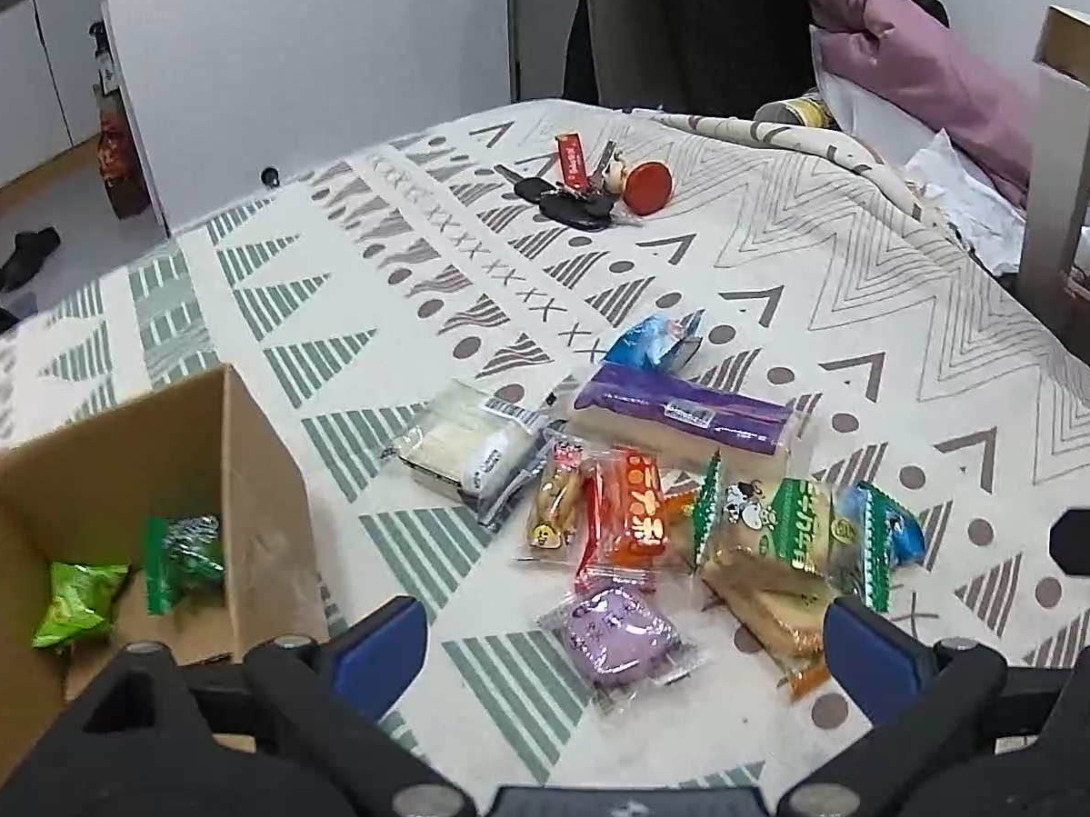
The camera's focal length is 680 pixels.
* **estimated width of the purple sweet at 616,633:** 3.8 cm
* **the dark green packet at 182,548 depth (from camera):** 25.1 cm
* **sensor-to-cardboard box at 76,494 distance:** 23.9 cm
